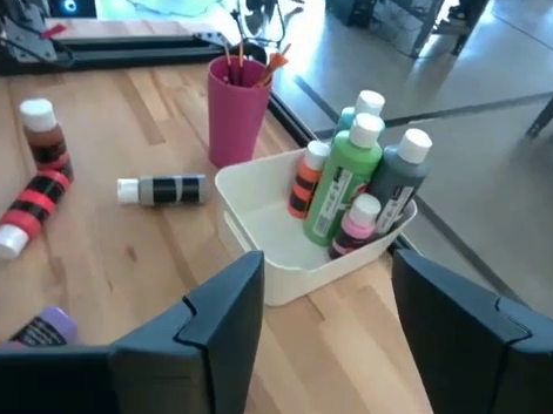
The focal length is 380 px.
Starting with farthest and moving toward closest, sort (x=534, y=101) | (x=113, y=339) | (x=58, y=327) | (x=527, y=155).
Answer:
(x=534, y=101) > (x=527, y=155) > (x=113, y=339) > (x=58, y=327)

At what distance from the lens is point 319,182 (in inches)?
16.21

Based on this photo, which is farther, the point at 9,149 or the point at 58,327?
the point at 9,149

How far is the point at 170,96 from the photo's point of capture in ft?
2.019

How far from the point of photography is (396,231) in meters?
0.413

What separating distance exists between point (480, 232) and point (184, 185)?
5.735 ft

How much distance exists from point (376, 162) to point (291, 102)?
2.027m

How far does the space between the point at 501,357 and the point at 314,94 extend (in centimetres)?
248.5

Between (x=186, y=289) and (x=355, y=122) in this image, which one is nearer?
(x=355, y=122)

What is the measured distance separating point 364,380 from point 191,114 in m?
0.442

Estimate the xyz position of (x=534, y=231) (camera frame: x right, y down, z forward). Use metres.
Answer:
(1.327, 0.127, 1.869)

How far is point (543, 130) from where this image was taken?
2.632 metres

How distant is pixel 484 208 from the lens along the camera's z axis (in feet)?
6.354

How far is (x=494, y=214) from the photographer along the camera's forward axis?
6.276ft

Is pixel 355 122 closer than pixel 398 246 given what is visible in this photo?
Yes

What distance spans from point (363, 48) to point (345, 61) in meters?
0.351

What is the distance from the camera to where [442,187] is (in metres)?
1.997

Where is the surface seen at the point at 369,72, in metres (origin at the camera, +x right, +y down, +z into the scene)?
(0.695, -1.009, 2.803)

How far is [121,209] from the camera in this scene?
444 mm

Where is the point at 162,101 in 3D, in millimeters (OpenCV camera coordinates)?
(-175, -164, 601)

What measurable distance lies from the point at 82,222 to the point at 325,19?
3.470 metres

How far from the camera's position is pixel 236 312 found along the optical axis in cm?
7.4

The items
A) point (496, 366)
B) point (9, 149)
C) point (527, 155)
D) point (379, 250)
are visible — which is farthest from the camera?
point (527, 155)
